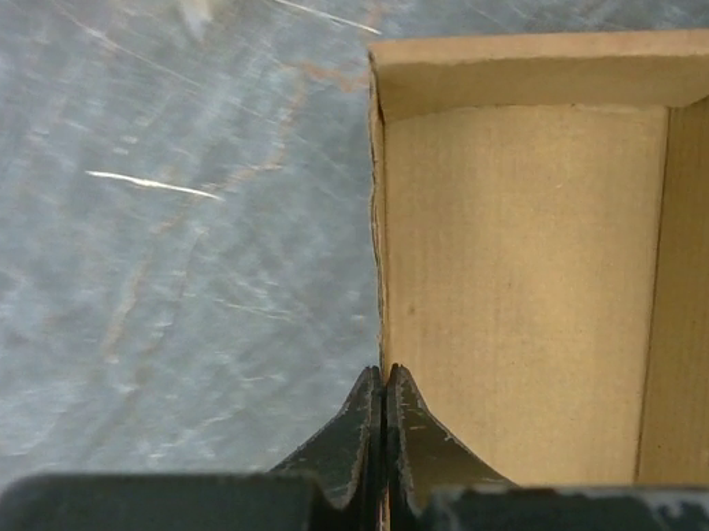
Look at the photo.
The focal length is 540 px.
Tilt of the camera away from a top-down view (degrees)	24°
